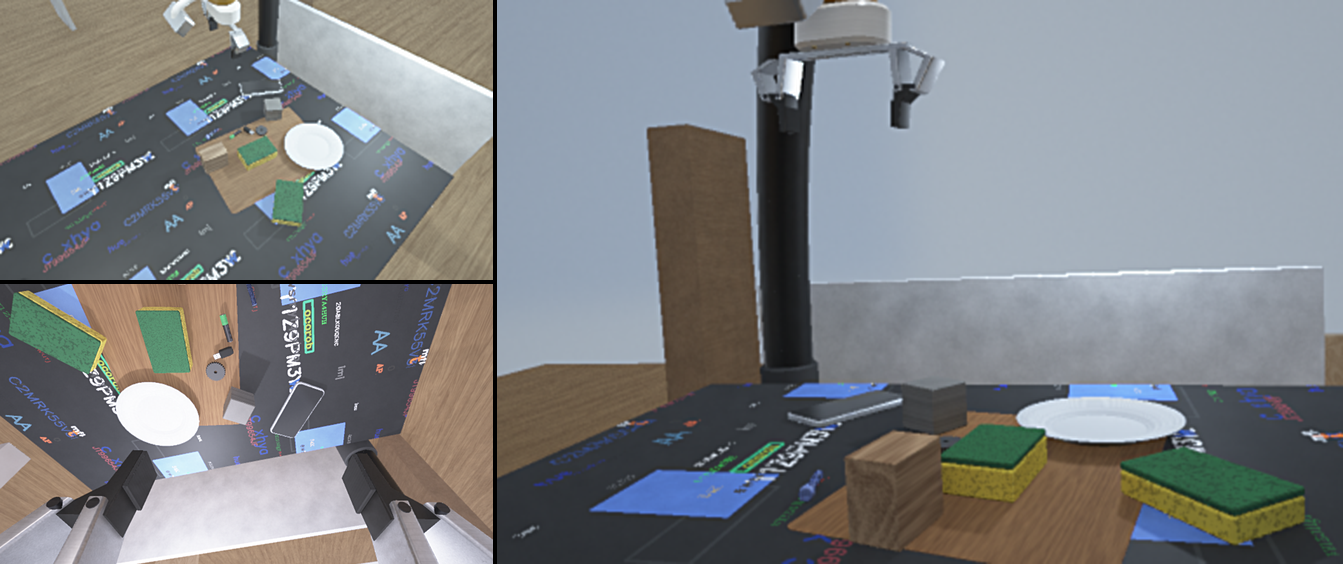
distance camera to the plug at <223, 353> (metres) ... 0.371
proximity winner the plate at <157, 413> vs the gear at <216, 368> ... gear
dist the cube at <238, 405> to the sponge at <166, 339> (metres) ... 0.166
